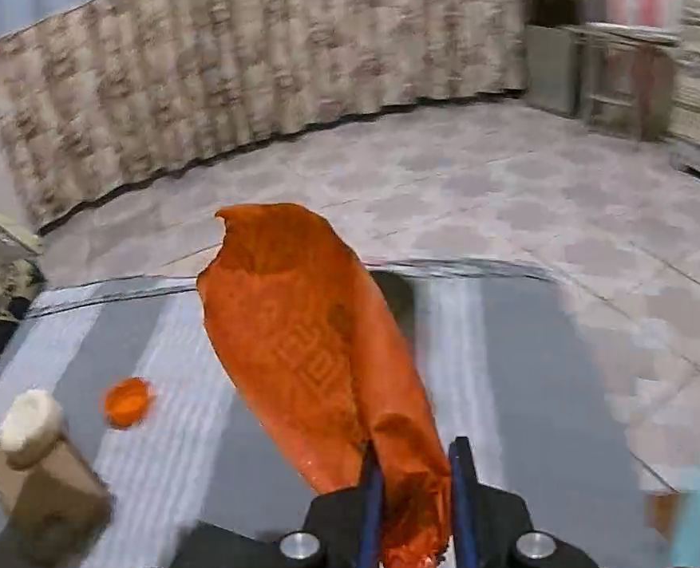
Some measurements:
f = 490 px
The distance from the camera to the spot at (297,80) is 229.4 centimeters.
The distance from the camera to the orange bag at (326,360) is 14.8 centimeters.
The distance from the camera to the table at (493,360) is 32.3 centimeters.
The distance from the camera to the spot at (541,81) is 246.2 centimeters.
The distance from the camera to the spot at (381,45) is 236.3 centimeters.
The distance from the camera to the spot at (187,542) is 22.4 centimeters.
